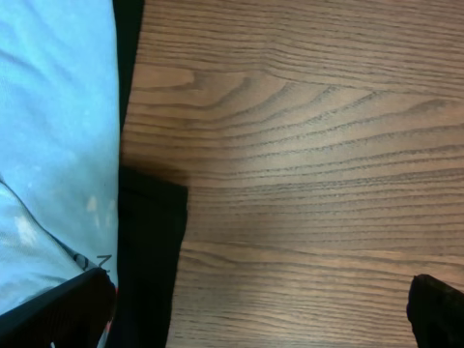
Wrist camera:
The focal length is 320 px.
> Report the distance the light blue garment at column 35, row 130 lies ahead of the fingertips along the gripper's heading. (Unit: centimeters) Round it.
12
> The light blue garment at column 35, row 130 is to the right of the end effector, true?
No.
